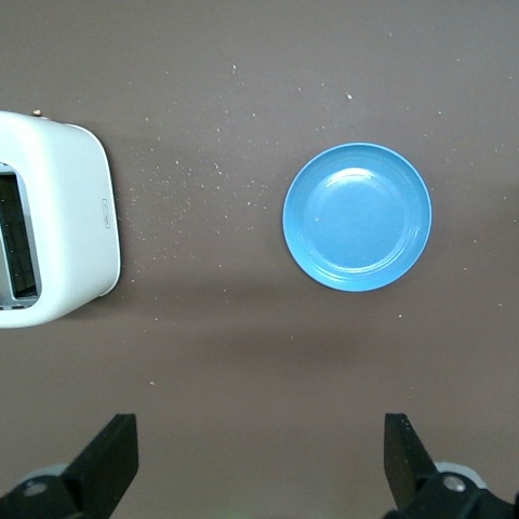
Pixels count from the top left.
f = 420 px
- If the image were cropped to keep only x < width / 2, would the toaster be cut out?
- No.
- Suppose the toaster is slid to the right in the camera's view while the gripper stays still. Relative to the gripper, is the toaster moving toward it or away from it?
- Toward it.
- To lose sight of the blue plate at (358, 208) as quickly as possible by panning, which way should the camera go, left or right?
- Left.
